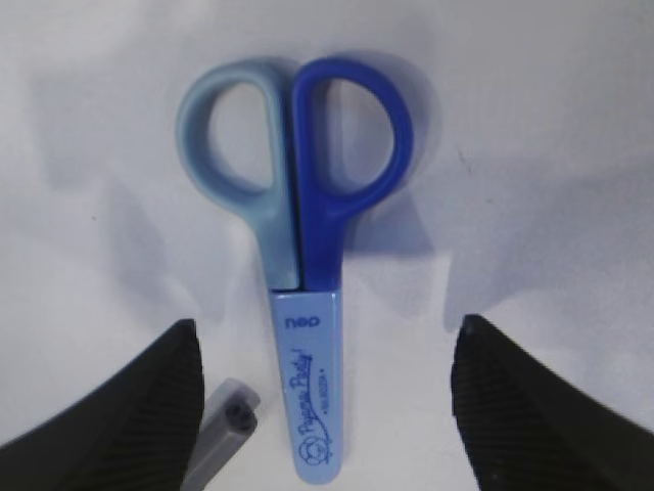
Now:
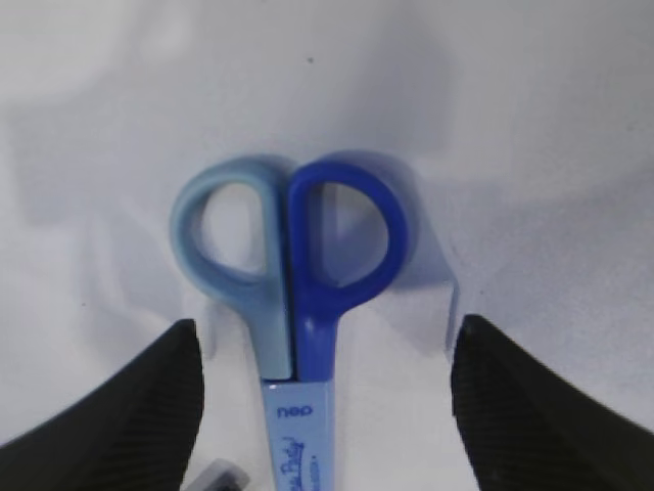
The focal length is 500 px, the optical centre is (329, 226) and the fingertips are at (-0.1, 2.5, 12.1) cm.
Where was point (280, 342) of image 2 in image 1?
[287, 250]
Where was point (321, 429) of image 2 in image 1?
[329, 341]
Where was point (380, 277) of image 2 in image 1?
[385, 182]
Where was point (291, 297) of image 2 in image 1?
[297, 202]
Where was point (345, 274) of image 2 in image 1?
[351, 181]
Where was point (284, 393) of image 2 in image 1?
[292, 302]
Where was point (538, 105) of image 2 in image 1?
out of view
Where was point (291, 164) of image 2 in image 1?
[296, 64]
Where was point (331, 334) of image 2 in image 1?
[338, 242]
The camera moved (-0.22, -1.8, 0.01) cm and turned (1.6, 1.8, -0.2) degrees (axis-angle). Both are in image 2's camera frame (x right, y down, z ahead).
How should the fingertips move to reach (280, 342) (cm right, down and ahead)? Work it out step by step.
Match in image 1: (287, 250)
Lens distortion: small
Corrected for the turn = (287, 250) rotated by (-1.6, -1.8, 0.2) degrees = (271, 264)
Shift in y = 264 - 342 = -78 px
Pixels from centre = 264 - 226 = 38 px
Depth = (focal length * move down - pixels from centre * move ahead) / shift = (500 * (-1.8) - 38 * 0.01) / (-78) = (-900 - 0.38) / (-78) = -900.38 / (-78) = 11.5 cm
Right of the camera = (x - centre x) * depth / focal length = (280 - 329) * 11.5 / 500 = -1.1 cm
Down from the camera = (y - centre y) * depth / focal length = (342 - 226) * 11.5 / 500 = 2.7 cm
Offset = (right, down, depth) - fingertips = (-1.1, 2.7, 11.5) - (-0.1, 2.5, 12.1) = (-1.0, 0.2, -0.6) cm
Between the fingers? yes
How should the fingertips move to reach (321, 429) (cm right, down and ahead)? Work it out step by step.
Match in image 1: (329, 341)
Lens distortion: small
Corrected for the turn = (329, 341) rotated by (-1.6, -1.8, 0.2) degrees = (313, 356)
Shift in y = 356 - 429 = -73 px
Pixels from centre = 356 - 226 = 130 px
Depth = (focal length * move down - pixels from centre * move ahead) / shift = (500 * (-1.8) - 130 * 0.01) / (-73) = (-900 - 1.3) / (-73) = -901.3 / (-73) = 12.3 cm
Right of the camera = (x - centre x) * depth / focal length = (321 - 329) * 12.3 / 500 = -0.2 cm
Down from the camera = (y - centre y) * depth / focal length = (429 - 226) * 12.3 / 500 = 5.0 cm
Offset = (right, down, depth) - fingertips = (-0.2, 5.0, 12.3) - (-0.1, 2.5, 12.1) = (-0.1, 2.5, 0.2) cm
Between the fingers? no
